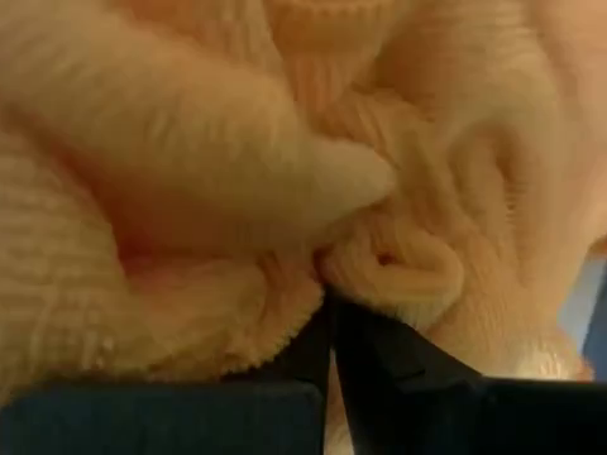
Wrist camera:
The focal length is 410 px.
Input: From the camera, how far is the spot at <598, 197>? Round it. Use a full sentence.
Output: Along the camera's viewing axis, the spot at <598, 197> is 11 cm out.
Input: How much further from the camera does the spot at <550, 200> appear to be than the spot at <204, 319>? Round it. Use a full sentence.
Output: The distance from the camera to the spot at <550, 200> exceeds that to the spot at <204, 319> by 4 cm.
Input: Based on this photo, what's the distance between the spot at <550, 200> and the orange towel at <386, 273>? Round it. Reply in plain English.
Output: Straight-line distance, the spot at <550, 200> to the orange towel at <386, 273>: 5 cm.
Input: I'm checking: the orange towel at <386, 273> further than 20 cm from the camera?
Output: no
